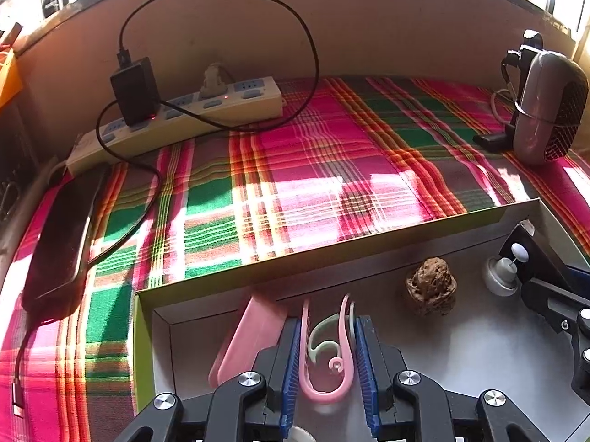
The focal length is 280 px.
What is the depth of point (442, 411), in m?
0.062
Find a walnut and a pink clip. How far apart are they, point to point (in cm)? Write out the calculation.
Walnut: at (430, 285), depth ≈ 11.9 cm
Pink clip: at (341, 365), depth ≈ 10.5 cm
Difference across the image ≈ 5.0 cm
Depth difference = 11.9 − 10.5 = 1.4 cm
Distance = √(difference across the image² + depth difference²) = √(5.0² + 1.4²) = 5.2 cm
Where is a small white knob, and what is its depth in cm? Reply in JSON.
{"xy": [519, 252], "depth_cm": 13.0}
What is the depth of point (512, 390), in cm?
11.1
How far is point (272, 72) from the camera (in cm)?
32.6
